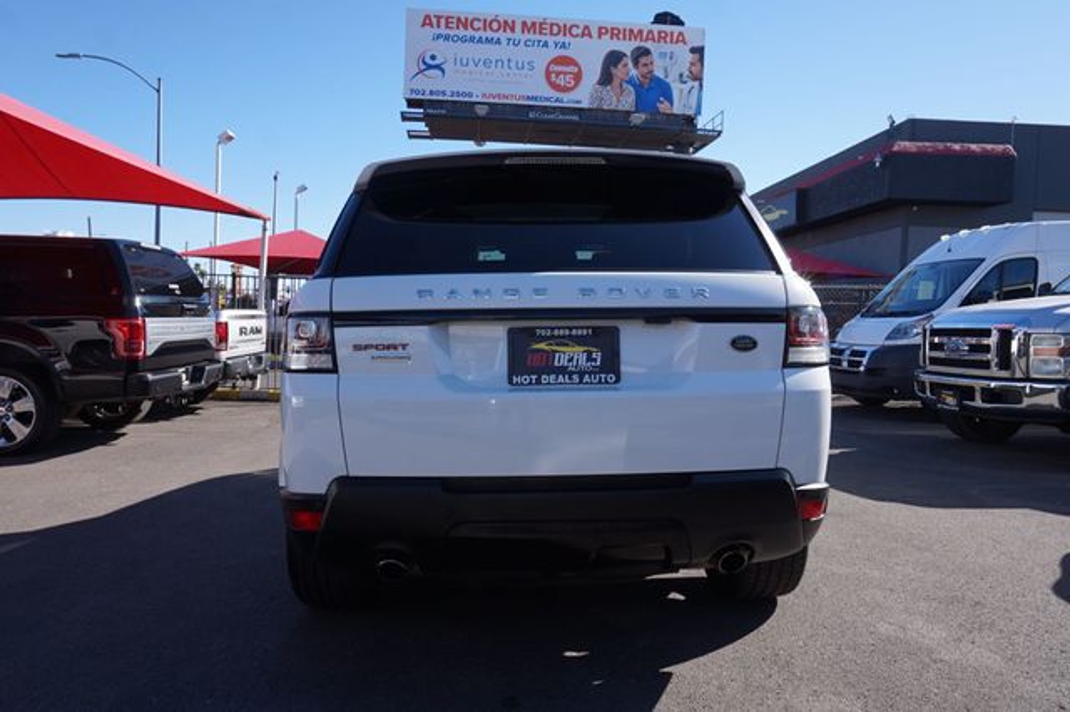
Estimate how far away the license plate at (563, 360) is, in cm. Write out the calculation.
Opposite edges: (507, 357), (620, 356)
Physical size ≈ 31.6 cm
Apparent size = sqrt((620 - 507)^2 + (357 - 356)^2) = 113 px
Focal length ≈ 710 px
Distance = focal length * physical size / apparent size = 710 * 31.6 / 113 = 198.5 cm
